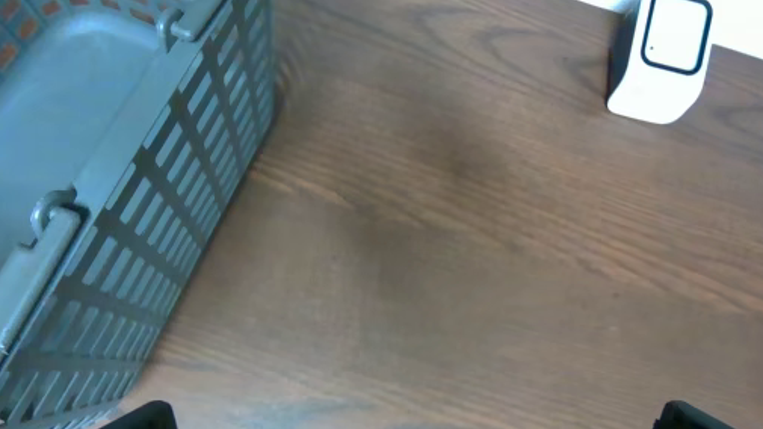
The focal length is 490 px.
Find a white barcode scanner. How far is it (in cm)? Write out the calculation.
Pixel: (661, 44)
Edges: (614, 44), (706, 67)
Size in the image = √((706 - 614)² + (67 - 44)²) = 95 px
Physical size ≈ 10.4 cm
Distance from the camera = focal length · physical size / size in the image = 490 · 10.4 / 95 = 53.6 cm
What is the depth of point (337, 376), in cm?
46.4
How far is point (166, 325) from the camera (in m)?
0.455
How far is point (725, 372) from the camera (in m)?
0.518
